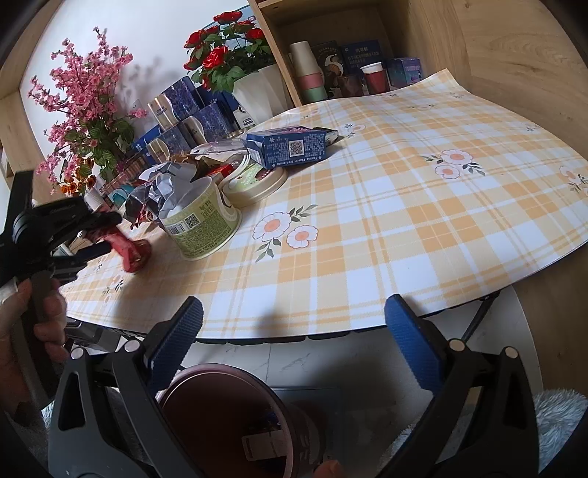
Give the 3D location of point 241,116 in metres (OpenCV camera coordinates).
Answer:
(-0.213, -0.485, 0.811)

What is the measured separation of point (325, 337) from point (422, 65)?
0.776 meters

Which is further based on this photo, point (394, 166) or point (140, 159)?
point (140, 159)

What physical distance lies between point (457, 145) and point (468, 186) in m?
0.094

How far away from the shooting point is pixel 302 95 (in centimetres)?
55.5

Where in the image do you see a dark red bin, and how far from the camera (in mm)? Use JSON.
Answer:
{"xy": [221, 416], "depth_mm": 344}

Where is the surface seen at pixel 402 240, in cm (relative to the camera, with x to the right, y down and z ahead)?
(7.6, 0.3, 14.6)

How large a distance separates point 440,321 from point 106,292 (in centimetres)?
75.3

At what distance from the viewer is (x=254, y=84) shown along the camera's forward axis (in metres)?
0.514

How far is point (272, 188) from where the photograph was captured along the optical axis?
0.854ft

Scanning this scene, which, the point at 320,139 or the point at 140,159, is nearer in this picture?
the point at 320,139

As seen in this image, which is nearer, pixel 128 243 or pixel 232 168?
pixel 128 243

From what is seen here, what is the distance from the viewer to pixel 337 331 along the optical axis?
0.385ft

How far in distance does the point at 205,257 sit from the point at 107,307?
0.614 ft

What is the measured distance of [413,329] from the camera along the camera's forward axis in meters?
0.077

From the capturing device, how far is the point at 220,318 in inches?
6.00

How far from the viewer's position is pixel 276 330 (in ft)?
0.430

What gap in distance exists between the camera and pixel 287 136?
0.247 m
